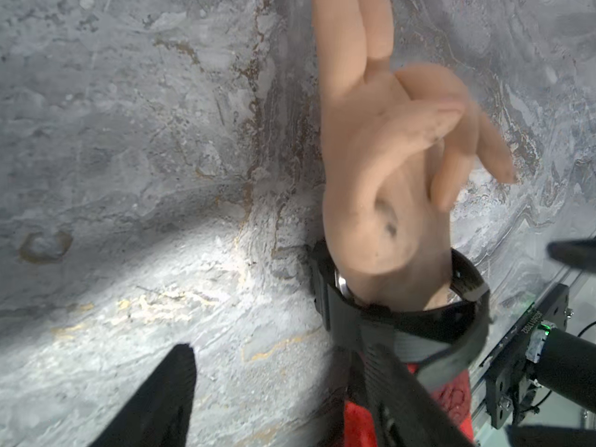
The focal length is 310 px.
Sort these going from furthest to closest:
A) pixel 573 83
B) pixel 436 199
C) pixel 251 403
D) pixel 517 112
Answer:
1. pixel 573 83
2. pixel 517 112
3. pixel 251 403
4. pixel 436 199

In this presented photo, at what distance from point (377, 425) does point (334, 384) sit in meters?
0.119

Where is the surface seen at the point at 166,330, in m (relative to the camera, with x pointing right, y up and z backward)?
(-0.055, -0.041, -0.133)

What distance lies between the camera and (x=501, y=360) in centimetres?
35.3

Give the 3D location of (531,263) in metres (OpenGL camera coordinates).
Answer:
(0.257, -0.039, -0.368)

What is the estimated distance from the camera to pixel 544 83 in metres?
0.309

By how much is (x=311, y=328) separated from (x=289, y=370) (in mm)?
24

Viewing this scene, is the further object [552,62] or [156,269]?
[552,62]

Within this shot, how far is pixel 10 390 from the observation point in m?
0.106

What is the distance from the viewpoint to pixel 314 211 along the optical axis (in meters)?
0.167

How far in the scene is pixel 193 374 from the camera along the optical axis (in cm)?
10.2

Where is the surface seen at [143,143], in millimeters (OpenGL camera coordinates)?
(-58, 28, -111)

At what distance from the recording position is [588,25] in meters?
0.352

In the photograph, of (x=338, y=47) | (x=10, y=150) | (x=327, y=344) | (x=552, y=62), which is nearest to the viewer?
(x=10, y=150)

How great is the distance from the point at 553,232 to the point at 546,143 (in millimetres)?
113

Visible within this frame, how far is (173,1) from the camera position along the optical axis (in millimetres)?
106

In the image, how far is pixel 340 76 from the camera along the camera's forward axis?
117 mm

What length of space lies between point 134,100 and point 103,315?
0.248 ft

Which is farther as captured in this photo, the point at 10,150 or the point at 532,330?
the point at 532,330

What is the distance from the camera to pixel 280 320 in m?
0.170

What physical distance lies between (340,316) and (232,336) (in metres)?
0.052

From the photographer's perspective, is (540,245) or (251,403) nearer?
(251,403)
